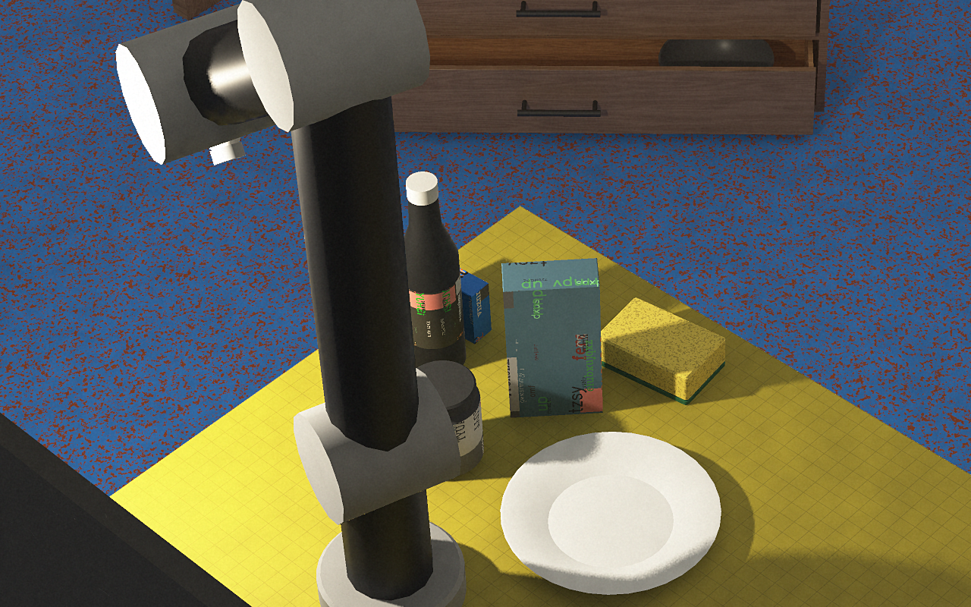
### Nearer to camera: the spot at pixel (399, 259), or the plate at (611, 513)? Reply in plain English.
The spot at pixel (399, 259) is nearer the lens.

### What's farther from the viewpoint: the spot at pixel (367, 174) or the bottle at (432, 276)? Reply in plain English.
The bottle at (432, 276) is the more distant one.

### Depth of the box at (553, 337) from the viewer? Reply in plain English.
The box at (553, 337) sits about 2.47 m away.

### Which is more close to camera, the spot at pixel (482, 159) or the spot at pixel (356, 571)? Reply in plain English.
The spot at pixel (356, 571), I think.

### am i right that the sponge at (661, 350) is further from camera than the spot at pixel (117, 596)
(yes/no)
Yes.

